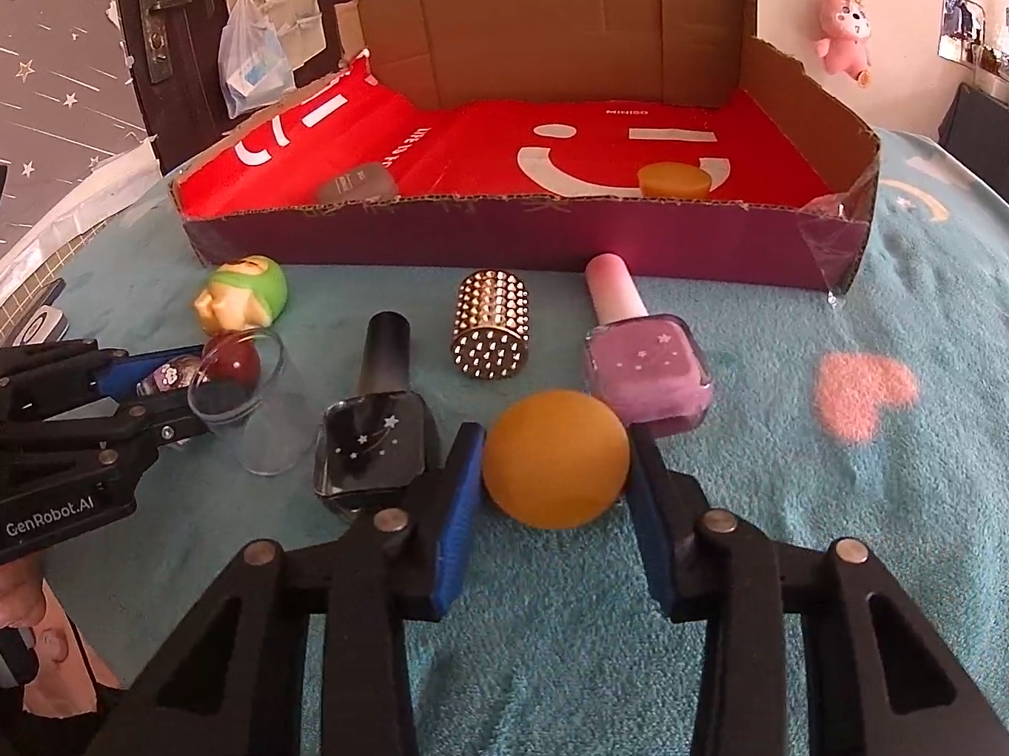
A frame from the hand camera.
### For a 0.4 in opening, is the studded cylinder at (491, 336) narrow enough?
No.

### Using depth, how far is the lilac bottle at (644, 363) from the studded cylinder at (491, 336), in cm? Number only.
4.7

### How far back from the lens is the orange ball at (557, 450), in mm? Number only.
107

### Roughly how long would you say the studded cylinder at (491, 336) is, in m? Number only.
0.038

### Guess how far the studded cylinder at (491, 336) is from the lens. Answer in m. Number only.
0.141

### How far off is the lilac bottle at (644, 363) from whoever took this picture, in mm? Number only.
130

